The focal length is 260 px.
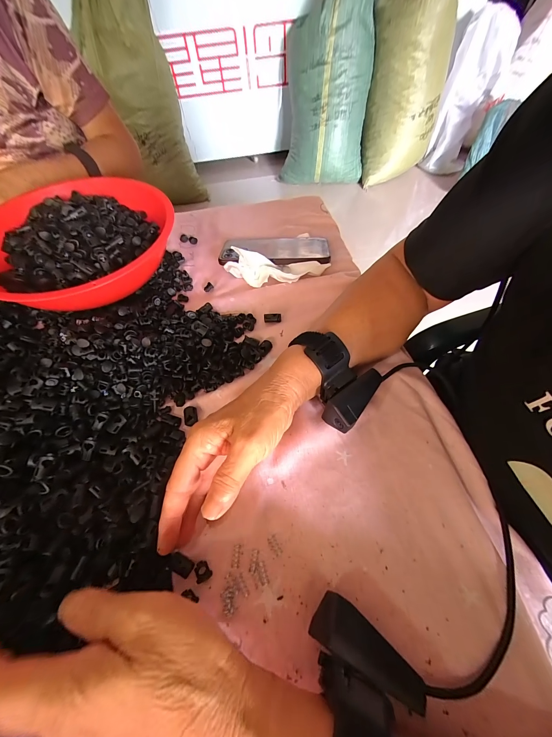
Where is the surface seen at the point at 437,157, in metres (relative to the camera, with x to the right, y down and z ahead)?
(0.876, -1.145, 1.423)

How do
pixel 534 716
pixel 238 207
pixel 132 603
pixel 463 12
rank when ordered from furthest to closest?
pixel 463 12 → pixel 238 207 → pixel 534 716 → pixel 132 603

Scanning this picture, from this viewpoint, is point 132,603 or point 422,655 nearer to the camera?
point 132,603

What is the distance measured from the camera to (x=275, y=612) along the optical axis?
0.205 metres

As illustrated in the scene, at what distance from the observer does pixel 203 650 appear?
137 mm

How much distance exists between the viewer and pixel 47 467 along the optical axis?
0.228 metres

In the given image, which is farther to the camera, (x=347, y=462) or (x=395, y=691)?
(x=347, y=462)

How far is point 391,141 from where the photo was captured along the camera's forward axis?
123.4cm

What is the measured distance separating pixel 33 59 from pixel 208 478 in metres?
0.713

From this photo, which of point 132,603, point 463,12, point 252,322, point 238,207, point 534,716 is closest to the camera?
point 132,603

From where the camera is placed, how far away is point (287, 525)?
9.21 inches

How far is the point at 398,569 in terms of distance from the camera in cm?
21.4

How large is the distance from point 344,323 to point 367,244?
1568mm

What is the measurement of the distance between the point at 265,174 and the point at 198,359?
1.748 metres

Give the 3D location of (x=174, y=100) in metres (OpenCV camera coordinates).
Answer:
(-0.460, -1.211, 1.186)

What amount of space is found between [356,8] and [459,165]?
0.875m

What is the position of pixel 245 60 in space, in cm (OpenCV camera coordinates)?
(-14.6, -145.7, 124.3)

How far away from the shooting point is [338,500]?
242 mm

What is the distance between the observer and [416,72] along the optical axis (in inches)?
44.51

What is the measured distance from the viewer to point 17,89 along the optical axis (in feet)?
1.426

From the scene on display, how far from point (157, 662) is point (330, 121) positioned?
1734 mm

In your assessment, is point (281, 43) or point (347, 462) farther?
point (281, 43)

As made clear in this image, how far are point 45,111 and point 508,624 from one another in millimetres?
916
